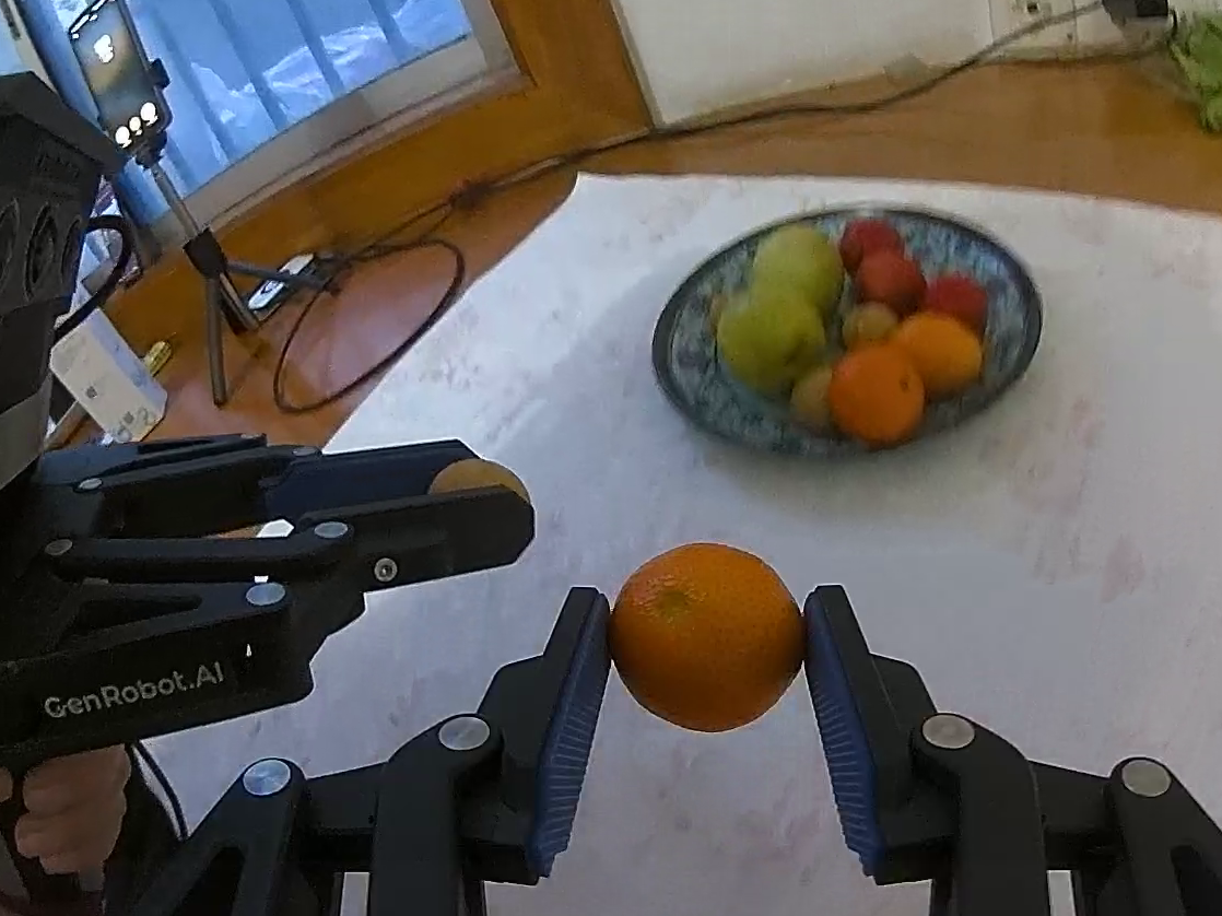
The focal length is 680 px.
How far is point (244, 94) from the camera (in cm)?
72.8
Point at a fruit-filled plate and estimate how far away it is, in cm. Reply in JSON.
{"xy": [942, 327], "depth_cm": 24.5}
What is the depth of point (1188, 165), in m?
0.343
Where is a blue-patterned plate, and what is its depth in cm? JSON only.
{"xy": [688, 366], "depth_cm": 30.4}
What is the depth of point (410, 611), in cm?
26.3
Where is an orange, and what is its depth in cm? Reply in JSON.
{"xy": [706, 637], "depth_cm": 10.7}
